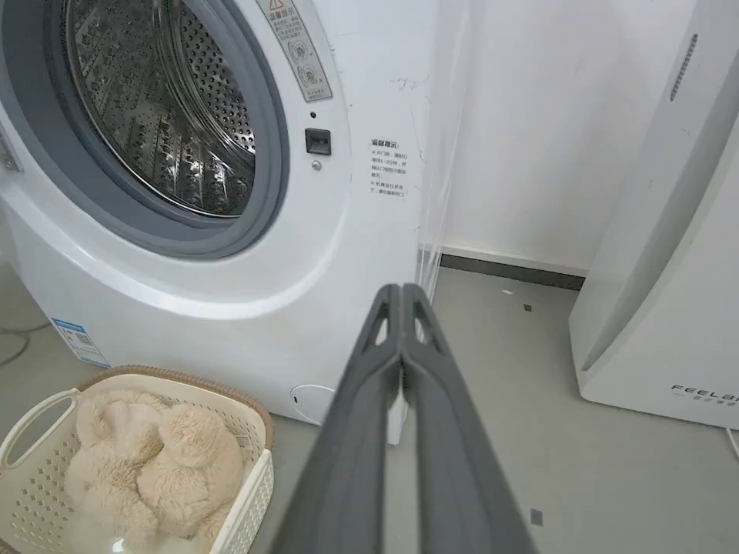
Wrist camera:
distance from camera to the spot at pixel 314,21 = 0.280 metres
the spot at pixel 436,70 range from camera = 0.262 metres
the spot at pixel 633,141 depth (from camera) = 0.679 metres
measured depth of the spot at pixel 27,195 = 0.504 metres
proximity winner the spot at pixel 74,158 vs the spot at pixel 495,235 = the spot at pixel 74,158
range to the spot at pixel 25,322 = 0.854 metres
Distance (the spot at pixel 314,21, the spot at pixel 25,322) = 0.963 metres
